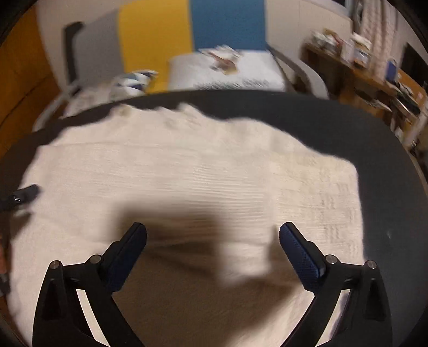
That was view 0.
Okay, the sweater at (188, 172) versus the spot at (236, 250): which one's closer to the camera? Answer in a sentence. Of the sweater at (188, 172) and the spot at (236, 250), the one in front from the camera's view is the spot at (236, 250).
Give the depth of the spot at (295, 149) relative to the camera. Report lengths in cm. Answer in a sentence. Seen from the camera, the spot at (295, 149) lies at a depth of 16.2 cm.
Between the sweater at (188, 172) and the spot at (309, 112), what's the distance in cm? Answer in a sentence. The sweater at (188, 172) and the spot at (309, 112) sit about 24.6 cm from each other.
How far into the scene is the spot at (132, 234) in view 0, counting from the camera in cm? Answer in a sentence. Seen from the camera, the spot at (132, 234) in view 0 lies at a depth of 8.8 cm.
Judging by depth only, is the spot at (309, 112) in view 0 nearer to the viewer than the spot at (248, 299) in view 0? no
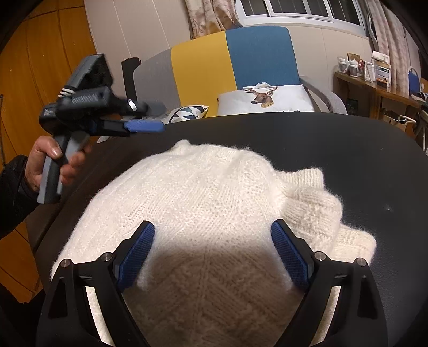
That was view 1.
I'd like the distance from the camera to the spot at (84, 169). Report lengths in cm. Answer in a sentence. In camera coordinates, the spot at (84, 169) has a depth of 45.6 cm.
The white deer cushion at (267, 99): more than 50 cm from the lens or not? yes
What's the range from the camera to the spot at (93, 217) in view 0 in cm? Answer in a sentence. As far as I can tell, the spot at (93, 217) in view 0 is 12.0 cm from the camera.
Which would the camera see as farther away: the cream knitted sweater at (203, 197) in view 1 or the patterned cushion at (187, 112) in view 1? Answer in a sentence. Comparing the patterned cushion at (187, 112) in view 1 and the cream knitted sweater at (203, 197) in view 1, the more distant object is the patterned cushion.
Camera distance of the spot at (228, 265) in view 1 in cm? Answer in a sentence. The spot at (228, 265) in view 1 has a depth from the camera of 8.8 cm.
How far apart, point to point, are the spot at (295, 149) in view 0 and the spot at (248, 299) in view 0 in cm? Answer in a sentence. The Euclidean distance from the spot at (295, 149) in view 0 to the spot at (248, 299) in view 0 measures 14.9 cm.
